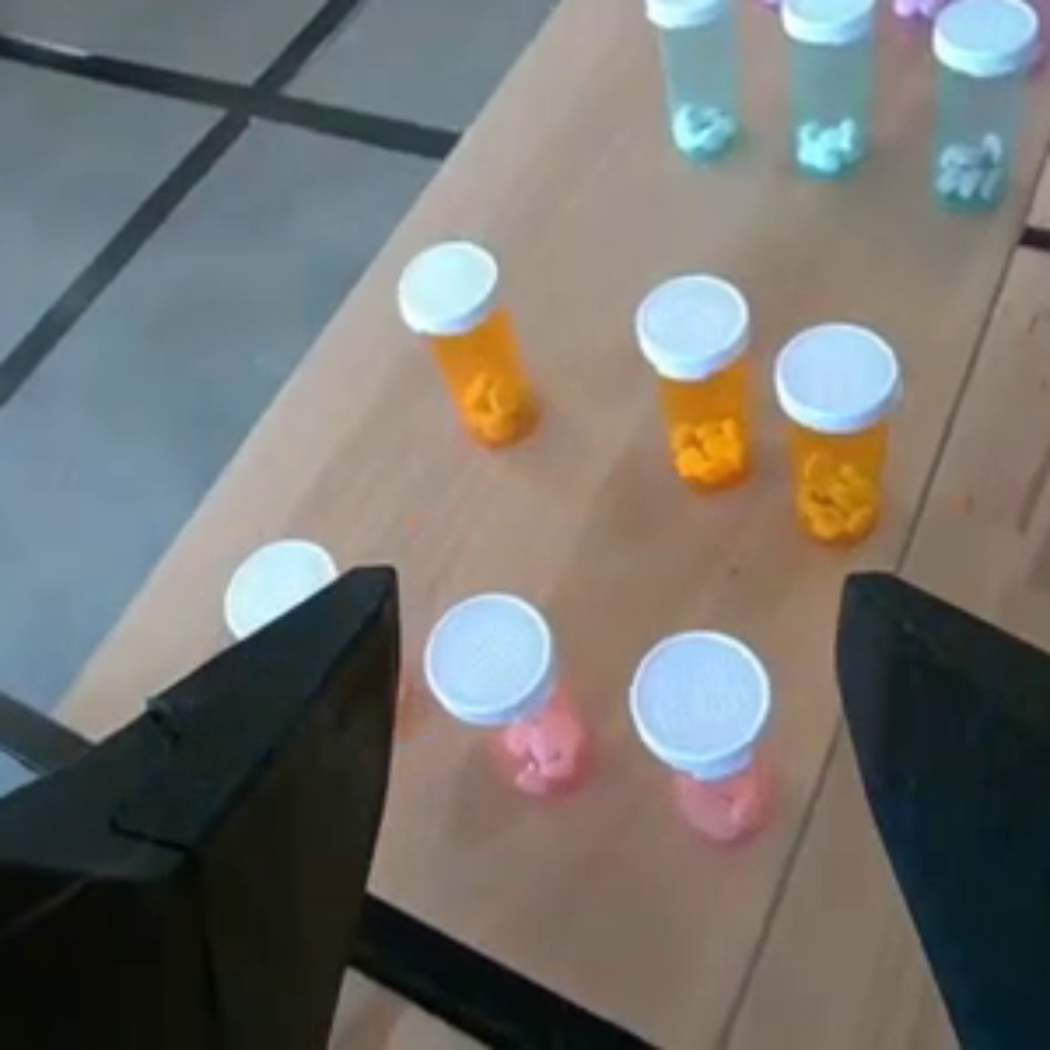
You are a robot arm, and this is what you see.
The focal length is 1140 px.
width of the white cap seen at (705, 680) (cm) = 2.5
est. distance the white cap seen at (705, 680) to the pink bottle seen at (495, 670) (cm) = 4.2
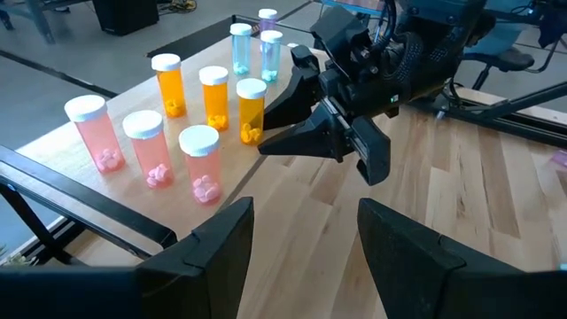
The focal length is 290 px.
width of the pink medicine bottle seen at (199, 141) (cm) = 2.3
